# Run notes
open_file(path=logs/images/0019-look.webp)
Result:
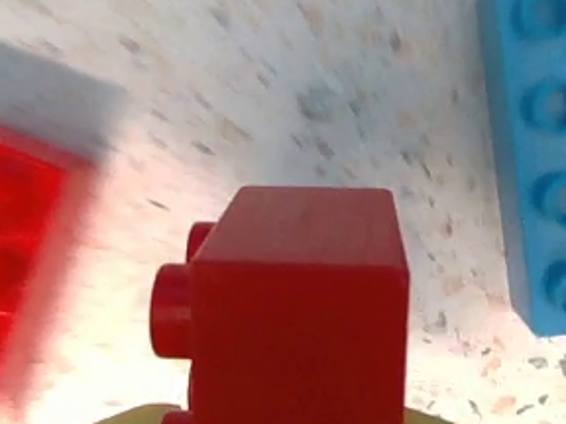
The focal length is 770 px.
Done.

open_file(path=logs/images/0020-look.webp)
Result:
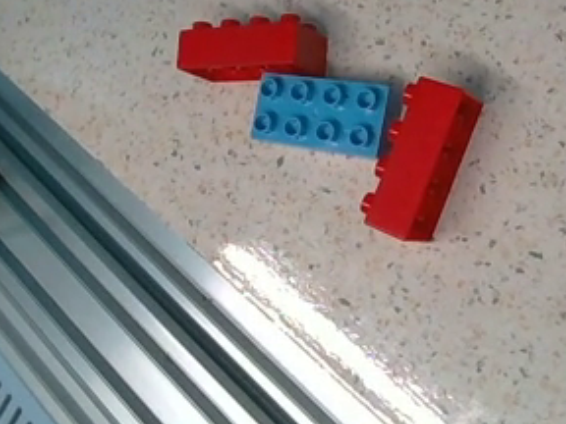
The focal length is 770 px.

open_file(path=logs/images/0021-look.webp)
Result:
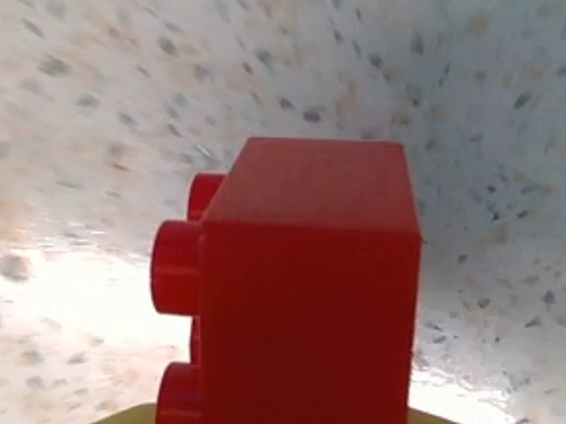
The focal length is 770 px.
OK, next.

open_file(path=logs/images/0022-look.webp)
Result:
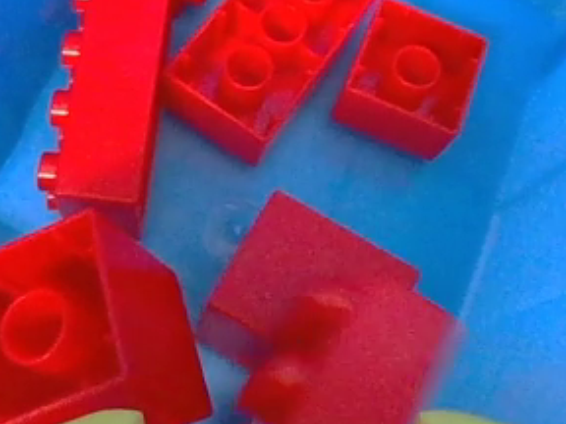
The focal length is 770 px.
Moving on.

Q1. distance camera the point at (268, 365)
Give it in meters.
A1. 0.16 metres

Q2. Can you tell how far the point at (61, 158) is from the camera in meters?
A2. 0.17 metres

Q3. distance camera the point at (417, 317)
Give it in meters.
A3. 0.15 metres

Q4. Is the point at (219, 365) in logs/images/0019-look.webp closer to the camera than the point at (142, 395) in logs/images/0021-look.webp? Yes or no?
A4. yes

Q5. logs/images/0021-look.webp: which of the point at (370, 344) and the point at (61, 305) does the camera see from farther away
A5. the point at (61, 305)

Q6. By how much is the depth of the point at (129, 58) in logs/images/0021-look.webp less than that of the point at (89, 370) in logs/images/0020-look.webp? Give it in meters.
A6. 0.29 metres

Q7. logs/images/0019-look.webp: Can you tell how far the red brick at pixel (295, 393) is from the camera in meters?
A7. 0.07 metres

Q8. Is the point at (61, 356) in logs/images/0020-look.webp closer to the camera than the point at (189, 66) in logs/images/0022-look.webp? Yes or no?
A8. no

